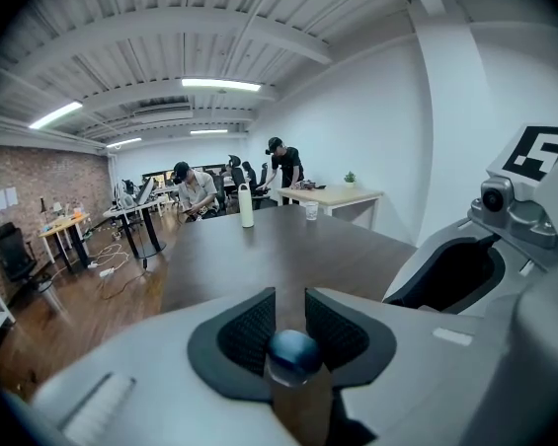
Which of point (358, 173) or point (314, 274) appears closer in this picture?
point (314, 274)

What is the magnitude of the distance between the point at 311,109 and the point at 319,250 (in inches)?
113.49

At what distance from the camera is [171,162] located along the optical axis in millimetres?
4607

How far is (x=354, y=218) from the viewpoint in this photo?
2032mm

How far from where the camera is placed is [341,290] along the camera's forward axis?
32.7cm

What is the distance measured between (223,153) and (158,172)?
2.49 m

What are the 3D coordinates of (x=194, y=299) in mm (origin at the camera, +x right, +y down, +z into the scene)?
(-210, 188, 323)

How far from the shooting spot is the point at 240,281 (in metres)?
0.39

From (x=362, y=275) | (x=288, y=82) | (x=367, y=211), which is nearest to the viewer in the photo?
(x=362, y=275)

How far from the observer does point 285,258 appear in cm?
48.3

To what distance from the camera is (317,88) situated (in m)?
2.03

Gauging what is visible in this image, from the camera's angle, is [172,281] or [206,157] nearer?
[172,281]

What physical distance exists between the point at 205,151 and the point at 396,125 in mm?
5818

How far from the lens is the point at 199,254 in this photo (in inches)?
20.63

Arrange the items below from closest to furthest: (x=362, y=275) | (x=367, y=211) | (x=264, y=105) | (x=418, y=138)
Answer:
1. (x=362, y=275)
2. (x=418, y=138)
3. (x=367, y=211)
4. (x=264, y=105)

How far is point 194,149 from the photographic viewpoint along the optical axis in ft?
15.85

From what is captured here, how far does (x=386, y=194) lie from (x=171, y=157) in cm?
637.9

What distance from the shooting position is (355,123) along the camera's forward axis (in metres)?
1.69

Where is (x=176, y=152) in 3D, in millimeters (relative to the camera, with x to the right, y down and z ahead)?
(-3773, -2523, 4588)

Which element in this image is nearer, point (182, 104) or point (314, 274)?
point (314, 274)

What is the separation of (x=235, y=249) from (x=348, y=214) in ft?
6.53

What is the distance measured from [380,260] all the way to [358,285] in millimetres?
150

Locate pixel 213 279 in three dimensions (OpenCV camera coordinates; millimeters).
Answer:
(-184, 160, 393)
